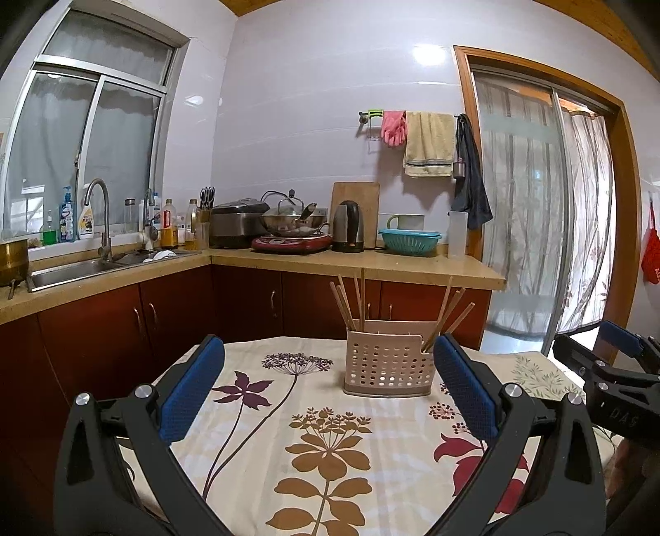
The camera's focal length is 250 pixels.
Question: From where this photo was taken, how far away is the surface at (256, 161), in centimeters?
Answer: approximately 151.7 cm

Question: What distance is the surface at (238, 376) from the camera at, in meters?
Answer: approximately 0.508 m

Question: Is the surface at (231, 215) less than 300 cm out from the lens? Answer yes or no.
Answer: yes

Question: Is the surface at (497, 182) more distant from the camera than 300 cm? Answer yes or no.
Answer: no

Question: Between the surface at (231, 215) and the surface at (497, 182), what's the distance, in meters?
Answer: approximately 1.545 m

